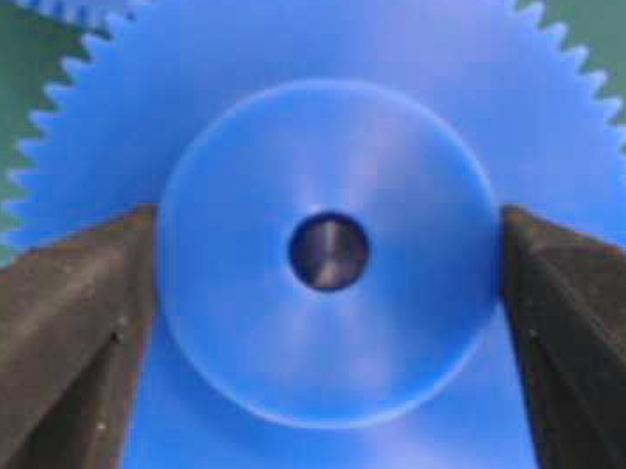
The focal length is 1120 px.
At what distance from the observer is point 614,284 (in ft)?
0.411

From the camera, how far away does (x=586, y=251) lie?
0.451 ft

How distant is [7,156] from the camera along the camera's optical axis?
0.235 m

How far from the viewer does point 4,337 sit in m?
0.104

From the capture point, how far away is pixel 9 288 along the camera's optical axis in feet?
0.397

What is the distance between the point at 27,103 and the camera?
0.762 ft

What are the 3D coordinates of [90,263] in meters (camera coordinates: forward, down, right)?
(0.129, 0.003, -0.025)

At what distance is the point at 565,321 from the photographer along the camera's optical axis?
4.79 inches

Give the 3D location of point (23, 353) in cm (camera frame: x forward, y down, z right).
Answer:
(10.3, 1.1, -2.6)

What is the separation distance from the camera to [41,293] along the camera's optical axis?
0.388ft

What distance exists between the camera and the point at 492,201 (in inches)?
6.01

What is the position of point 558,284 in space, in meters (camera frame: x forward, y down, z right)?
(0.128, 0.006, 0.028)
